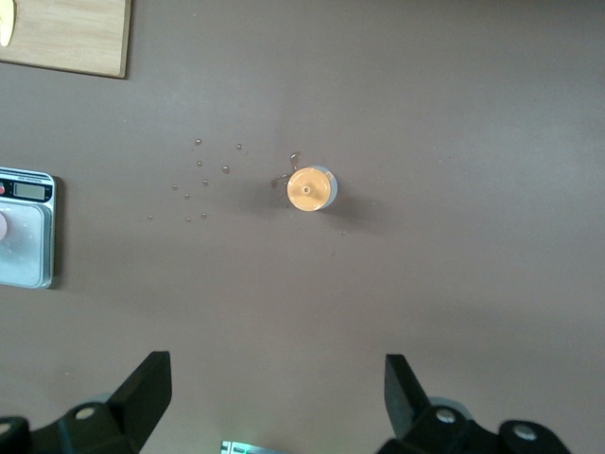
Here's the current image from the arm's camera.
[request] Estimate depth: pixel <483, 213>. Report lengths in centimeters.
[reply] 59
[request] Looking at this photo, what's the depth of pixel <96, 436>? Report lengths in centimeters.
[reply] 9
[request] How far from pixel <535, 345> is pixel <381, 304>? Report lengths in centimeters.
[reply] 27
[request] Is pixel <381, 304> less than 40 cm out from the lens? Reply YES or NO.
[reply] NO
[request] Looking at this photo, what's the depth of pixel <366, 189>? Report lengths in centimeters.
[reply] 60
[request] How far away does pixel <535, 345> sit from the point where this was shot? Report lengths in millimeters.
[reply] 607
